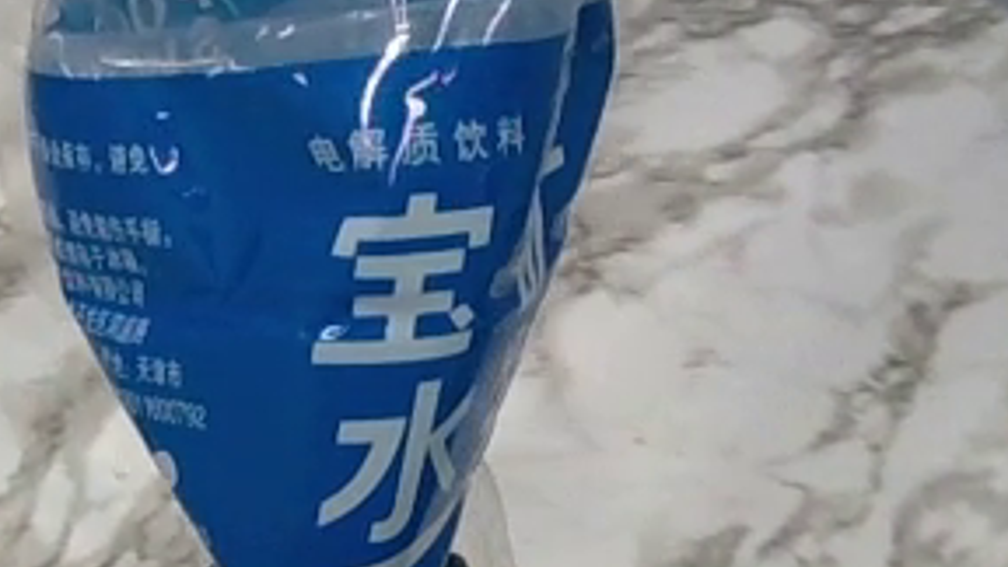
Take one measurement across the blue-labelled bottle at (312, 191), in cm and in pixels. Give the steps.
Physical span ≈ 4.4 cm
Edges: (41, 178), (565, 205)
Apparent span = √((565 − 41)² + (205 − 178)²) = 525 px
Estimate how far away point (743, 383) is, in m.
0.476
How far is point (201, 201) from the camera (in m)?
0.105
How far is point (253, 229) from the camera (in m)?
0.104
